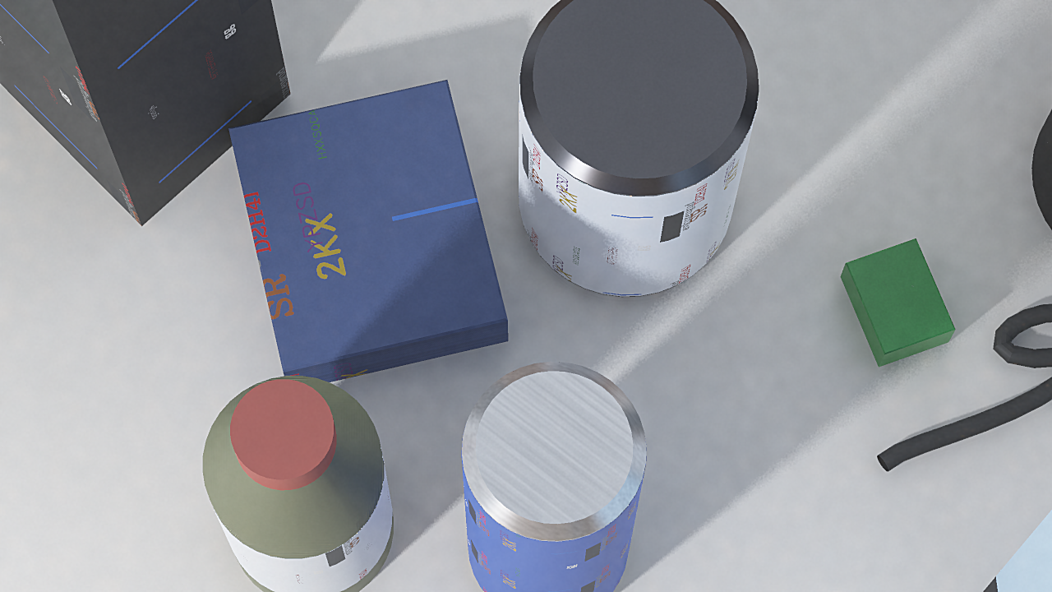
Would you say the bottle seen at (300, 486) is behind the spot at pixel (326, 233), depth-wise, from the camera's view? No.
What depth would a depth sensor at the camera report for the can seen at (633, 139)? Roughly 82.2 cm.
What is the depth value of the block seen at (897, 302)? Roughly 90.6 cm.
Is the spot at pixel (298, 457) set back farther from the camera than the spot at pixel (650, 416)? No.
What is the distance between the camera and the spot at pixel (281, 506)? Roughly 79.3 cm.
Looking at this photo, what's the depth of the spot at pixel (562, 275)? Roughly 91.8 cm.
